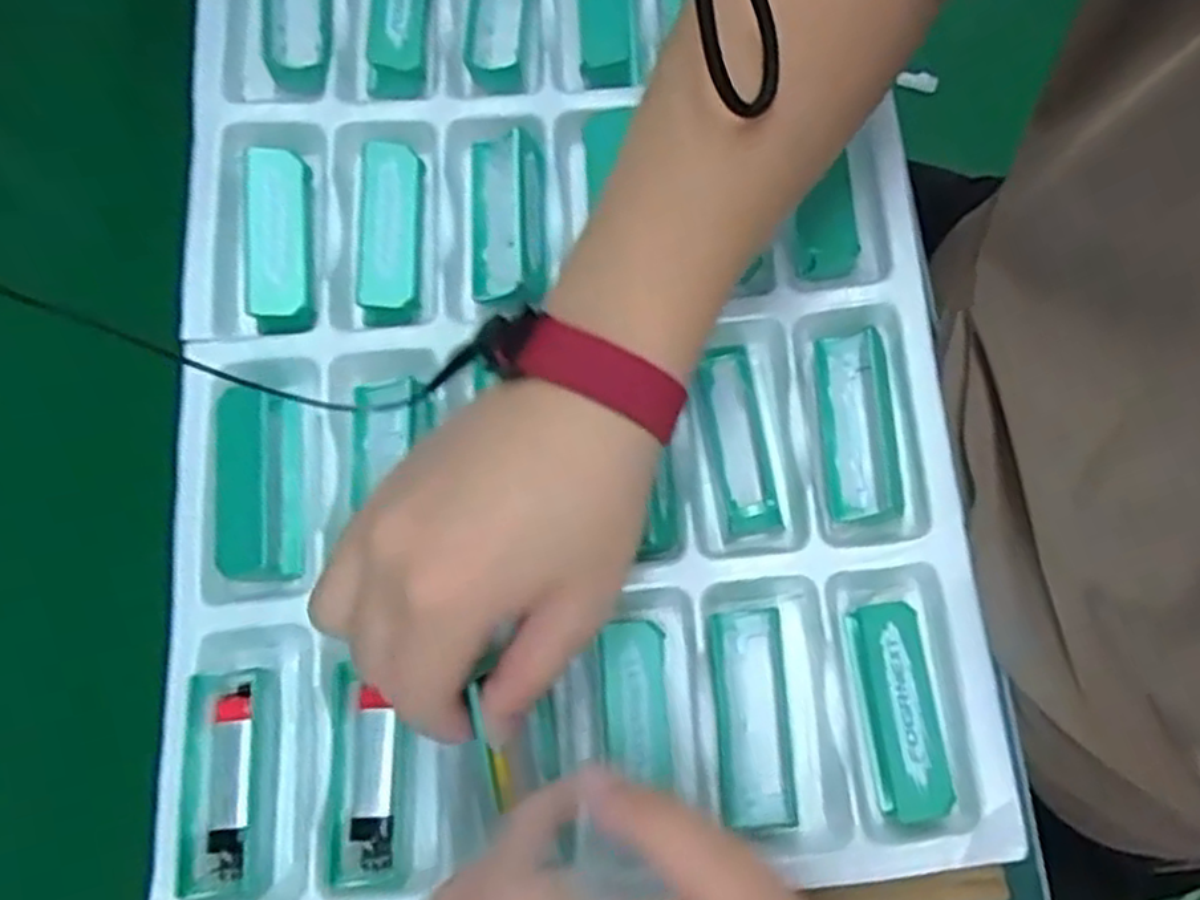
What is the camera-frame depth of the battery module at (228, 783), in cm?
35.1
